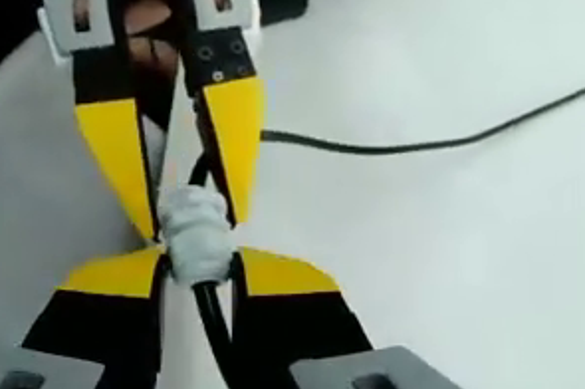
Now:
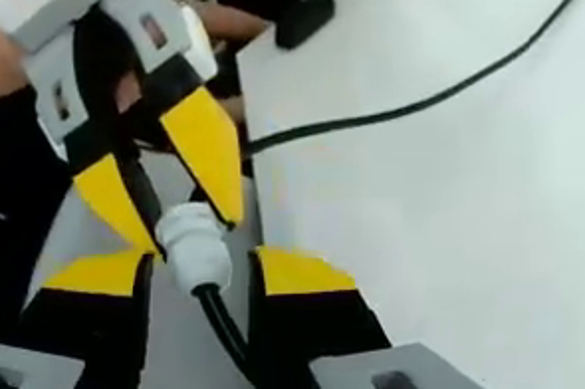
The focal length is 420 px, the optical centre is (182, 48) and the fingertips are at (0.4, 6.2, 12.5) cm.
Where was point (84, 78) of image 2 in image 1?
out of view
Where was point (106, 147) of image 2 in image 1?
[127, 88]
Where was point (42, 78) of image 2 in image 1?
out of view
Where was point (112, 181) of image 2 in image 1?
[125, 129]
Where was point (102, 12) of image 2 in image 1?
out of view
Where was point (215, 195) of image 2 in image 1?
[234, 191]
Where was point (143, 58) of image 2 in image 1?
[199, 11]
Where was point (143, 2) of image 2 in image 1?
out of view
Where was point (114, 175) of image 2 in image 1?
[130, 124]
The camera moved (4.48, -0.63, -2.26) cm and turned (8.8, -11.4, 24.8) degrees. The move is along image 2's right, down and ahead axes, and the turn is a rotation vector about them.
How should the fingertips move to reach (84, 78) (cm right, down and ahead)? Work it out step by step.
Same point in image 1: out of view, so can't triangulate
Estimated depth ≈ 19.6 cm
Right of the camera = (x − centre x) × depth ÷ focal length = (84 − 182) × 19.6 ÷ 420 = -4.6 cm
Down from the camera = (y − centre y) × depth ÷ focal length = (78 − 48) × 19.6 ÷ 420 = 1.4 cm
From the fingertips = (right, down, depth) − fingertips = (-4.6, 1.4, 19.6) − (0.4, 6.2, 12.5) = (-5.0, -4.8, 7.1) cm
Would the fingertips close on that exact spot? no
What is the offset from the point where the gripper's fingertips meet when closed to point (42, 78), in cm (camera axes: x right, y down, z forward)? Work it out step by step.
Same point in image 1: out of view, so can't triangulate
Estimated depth ≈ 19.7 cm
Right of the camera ≈ -6.8 cm
Down from the camera ≈ 1.5 cm
From the fingertips = (right, down, depth) − fingertips = (-6.8, 1.5, 19.7) − (0.4, 6.2, 12.5) = (-7.2, -4.7, 7.2) cm
Would the fingertips close on that exact spot? no
